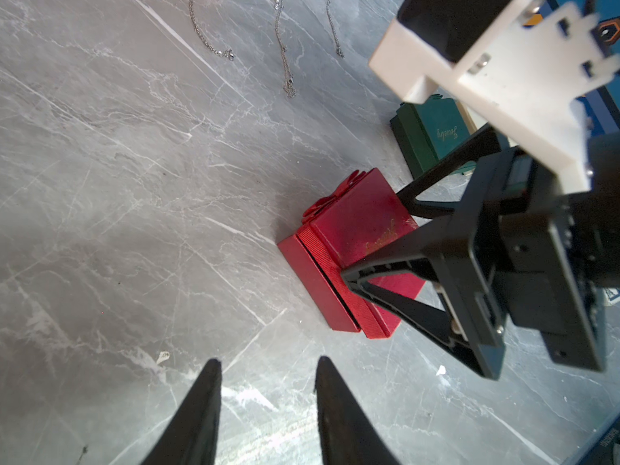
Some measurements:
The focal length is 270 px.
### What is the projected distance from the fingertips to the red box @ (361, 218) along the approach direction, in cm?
10.9

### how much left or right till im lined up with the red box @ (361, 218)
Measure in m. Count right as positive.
0.064

